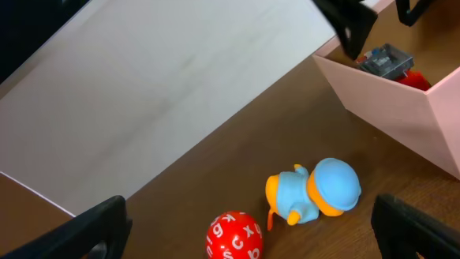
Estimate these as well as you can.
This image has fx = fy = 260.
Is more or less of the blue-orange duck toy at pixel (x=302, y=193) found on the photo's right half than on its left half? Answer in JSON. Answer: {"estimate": "more"}
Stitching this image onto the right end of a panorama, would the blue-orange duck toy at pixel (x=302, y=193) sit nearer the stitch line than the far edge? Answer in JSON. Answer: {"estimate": "no"}
